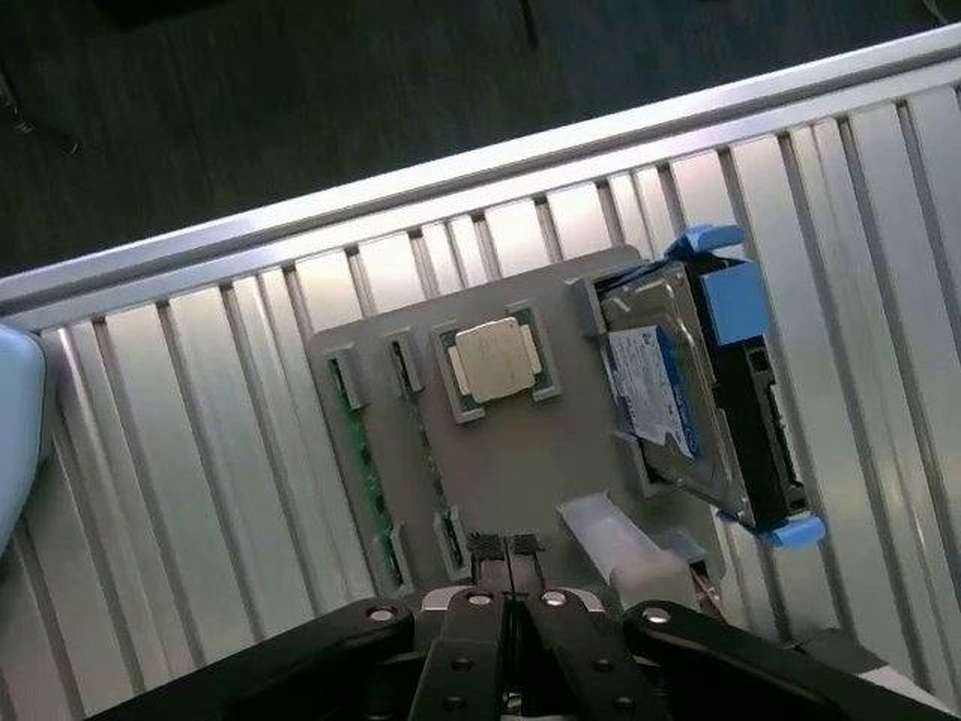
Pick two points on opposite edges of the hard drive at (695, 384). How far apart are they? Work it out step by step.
Physical size: about 10.4 cm
Endpoints: (669, 260), (723, 512)
Size in the image = sqrt((723 - 669)^2 + (512 - 260)^2) = 258 px
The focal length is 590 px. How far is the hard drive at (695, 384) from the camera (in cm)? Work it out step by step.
Depth = focal length * physical size / size in the image = 590 * 10.4 / 258 = 23.8 cm
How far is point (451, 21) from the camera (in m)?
1.22
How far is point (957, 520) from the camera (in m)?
0.38
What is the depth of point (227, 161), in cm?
120.3
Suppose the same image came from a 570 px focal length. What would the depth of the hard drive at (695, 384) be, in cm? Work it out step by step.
Depth = focal length * physical size / size in the image = 570 * 10.4 / 258 = 23.0 cm
